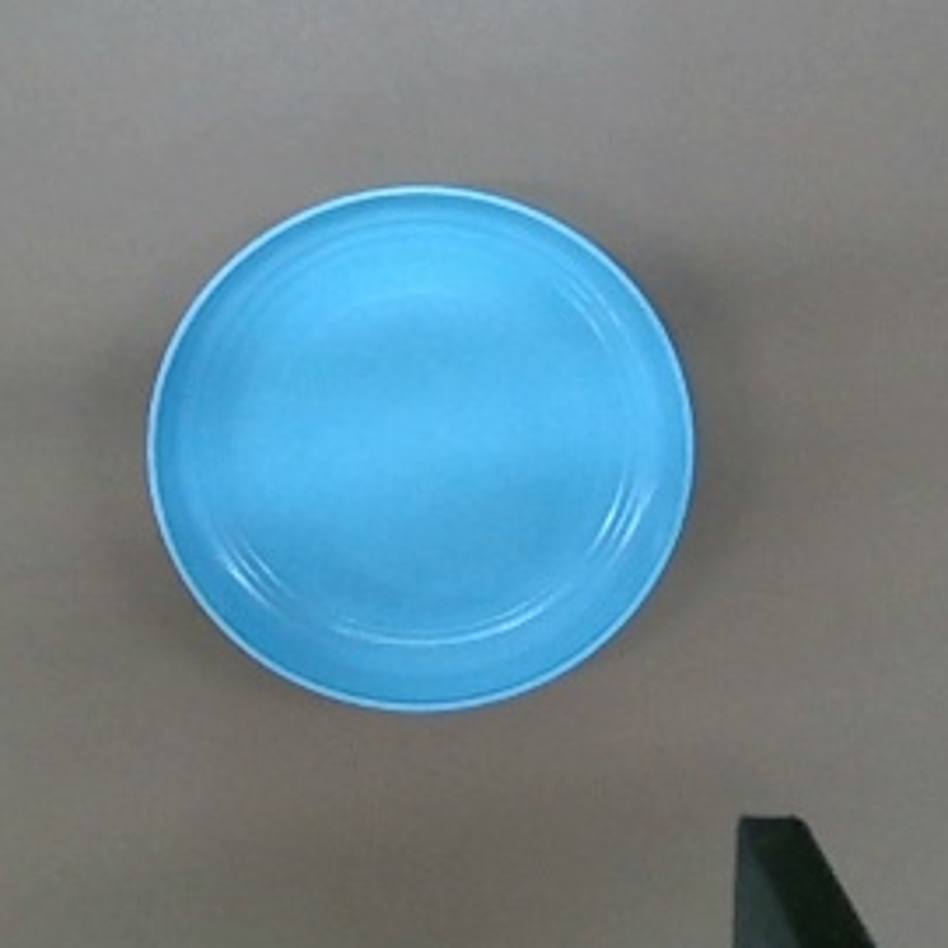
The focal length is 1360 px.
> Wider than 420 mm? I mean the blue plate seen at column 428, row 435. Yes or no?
no
